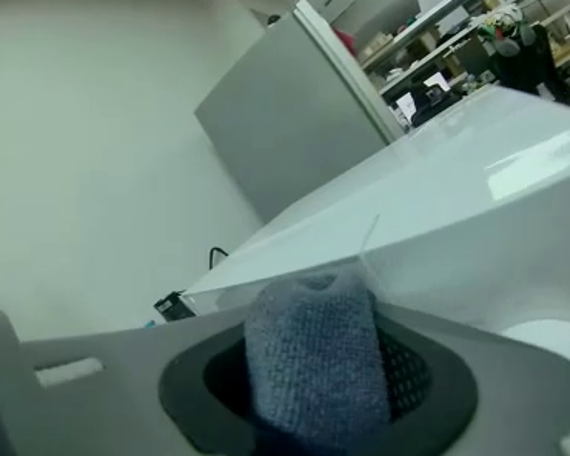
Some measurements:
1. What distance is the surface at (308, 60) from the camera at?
Looks like 55.2 cm.
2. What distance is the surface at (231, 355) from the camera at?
Looks like 8.1 cm.
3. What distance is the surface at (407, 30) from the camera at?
Looks like 188.0 cm.
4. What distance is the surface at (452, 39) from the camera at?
Looks like 162.5 cm.
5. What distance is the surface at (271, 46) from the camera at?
Looks like 57.8 cm.
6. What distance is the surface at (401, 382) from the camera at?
Looks like 7.5 cm.
